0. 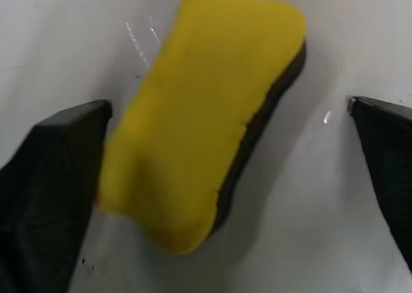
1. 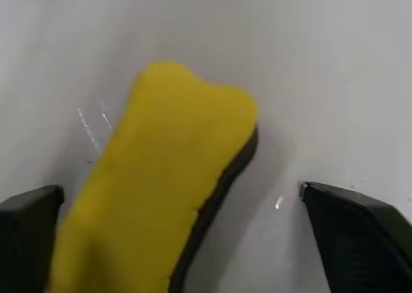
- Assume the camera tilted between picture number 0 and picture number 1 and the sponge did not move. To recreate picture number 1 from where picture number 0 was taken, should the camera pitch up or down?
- Up.
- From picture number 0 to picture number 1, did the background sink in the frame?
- Yes.
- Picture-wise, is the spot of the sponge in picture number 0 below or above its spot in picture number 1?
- Above.
